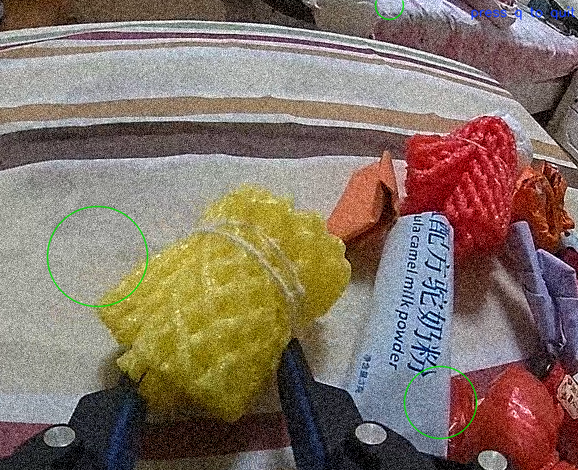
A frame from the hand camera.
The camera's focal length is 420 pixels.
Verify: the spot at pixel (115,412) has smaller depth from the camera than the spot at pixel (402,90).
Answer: Yes
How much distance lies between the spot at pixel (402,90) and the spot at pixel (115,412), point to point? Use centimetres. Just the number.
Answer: 29.9
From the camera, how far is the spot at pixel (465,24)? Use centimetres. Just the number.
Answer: 78.1
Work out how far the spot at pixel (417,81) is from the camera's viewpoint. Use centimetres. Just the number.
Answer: 32.9
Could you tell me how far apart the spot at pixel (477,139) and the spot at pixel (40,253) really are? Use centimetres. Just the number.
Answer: 19.7
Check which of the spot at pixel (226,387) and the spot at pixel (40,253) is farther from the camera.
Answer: spot at pixel (40,253)
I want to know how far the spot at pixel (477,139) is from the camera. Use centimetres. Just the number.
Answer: 18.3
